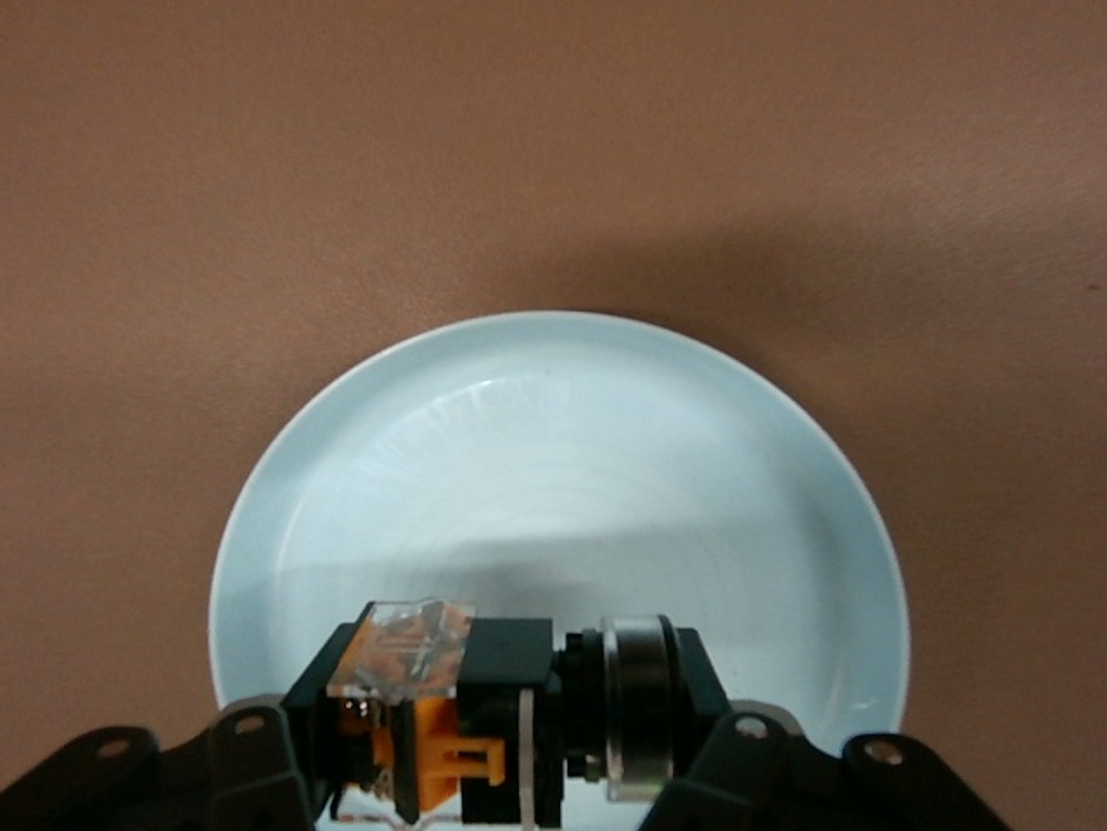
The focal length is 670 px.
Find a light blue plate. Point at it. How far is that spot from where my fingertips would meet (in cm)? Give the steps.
Where the fingertips would meet: at (516, 676), depth: about 16.4 cm
Light blue plate: at (571, 468), depth: about 17.8 cm
Forward = object depth - fingertip depth = 17.8 - 16.4 = 1.4 cm
Right of the fingertips: about 1.4 cm
Down from the fingertips: about -5.0 cm
Total distance = sqrt(forward^2 + right^2 + down^2) = sqrt(1.4^2 + 1.4^2 + (-5.0)^2) = 5.4 cm
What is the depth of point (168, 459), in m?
0.19
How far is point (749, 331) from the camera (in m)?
0.18
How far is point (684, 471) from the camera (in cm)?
17.6
